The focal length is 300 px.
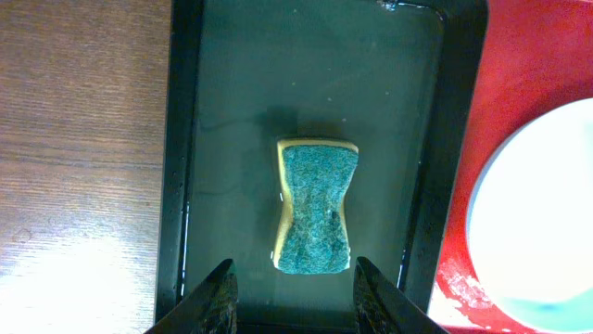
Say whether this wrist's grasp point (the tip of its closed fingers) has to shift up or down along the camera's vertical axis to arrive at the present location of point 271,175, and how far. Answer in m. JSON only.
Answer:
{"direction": "up", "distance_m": 0.028}

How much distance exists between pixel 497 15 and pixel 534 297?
0.762 ft

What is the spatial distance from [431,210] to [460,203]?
0.126 feet

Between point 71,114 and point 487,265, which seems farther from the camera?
point 487,265

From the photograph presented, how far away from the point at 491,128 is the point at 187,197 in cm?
23.9

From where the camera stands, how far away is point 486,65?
22.5cm

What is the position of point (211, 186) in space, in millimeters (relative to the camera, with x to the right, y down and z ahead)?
(-64, 14, 225)

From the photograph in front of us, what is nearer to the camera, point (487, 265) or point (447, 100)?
point (447, 100)

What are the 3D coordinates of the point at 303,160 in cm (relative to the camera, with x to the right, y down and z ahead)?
(0.4, -0.5, 20.0)

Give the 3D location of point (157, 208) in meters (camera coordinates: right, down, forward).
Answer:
(-0.107, 0.031, 0.229)

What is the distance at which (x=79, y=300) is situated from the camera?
236mm

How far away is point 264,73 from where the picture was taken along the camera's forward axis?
0.707 ft

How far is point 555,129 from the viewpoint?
9.23 inches

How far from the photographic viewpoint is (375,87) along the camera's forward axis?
221 millimetres

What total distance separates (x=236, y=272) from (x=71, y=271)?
128mm

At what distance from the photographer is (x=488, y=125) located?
232 mm

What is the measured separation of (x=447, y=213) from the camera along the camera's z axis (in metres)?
0.204

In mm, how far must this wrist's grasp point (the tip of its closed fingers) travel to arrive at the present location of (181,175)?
141

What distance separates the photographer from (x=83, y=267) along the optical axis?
0.761 feet

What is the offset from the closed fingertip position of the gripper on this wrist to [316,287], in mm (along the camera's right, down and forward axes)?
(16, 63, 148)

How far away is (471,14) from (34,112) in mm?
306

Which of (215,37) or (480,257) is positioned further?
(480,257)

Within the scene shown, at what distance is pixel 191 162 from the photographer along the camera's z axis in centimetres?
21.9

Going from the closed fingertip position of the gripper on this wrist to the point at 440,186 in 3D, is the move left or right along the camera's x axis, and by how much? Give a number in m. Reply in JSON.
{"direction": "right", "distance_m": 0.102}

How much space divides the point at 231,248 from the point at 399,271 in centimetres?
13.7
